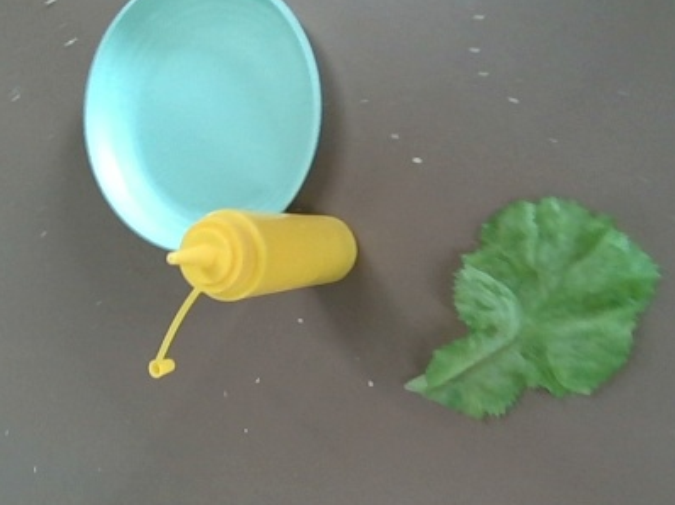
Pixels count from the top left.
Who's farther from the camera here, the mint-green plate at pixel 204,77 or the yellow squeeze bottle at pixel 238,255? The mint-green plate.
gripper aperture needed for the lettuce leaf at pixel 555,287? 11.3 cm.
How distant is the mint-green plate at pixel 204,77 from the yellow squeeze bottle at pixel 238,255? 22.4 cm.
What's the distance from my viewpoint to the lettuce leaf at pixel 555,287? 40.1 cm.
